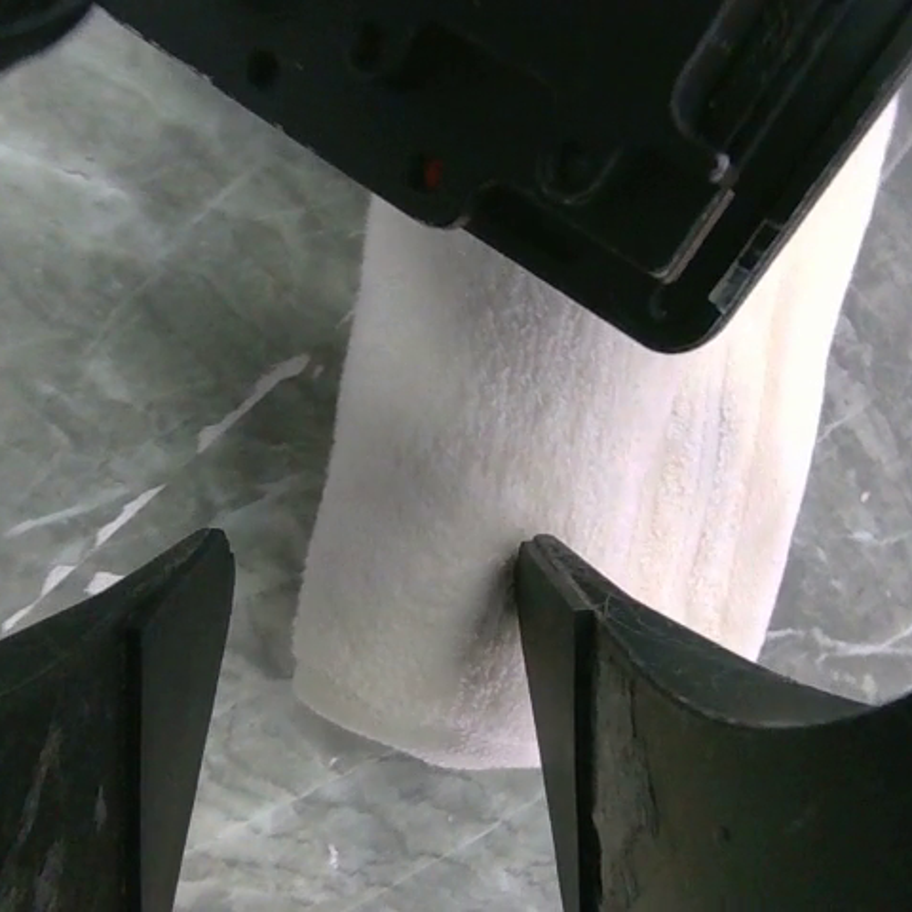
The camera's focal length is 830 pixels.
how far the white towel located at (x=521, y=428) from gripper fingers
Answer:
Something like 4 centimeters.
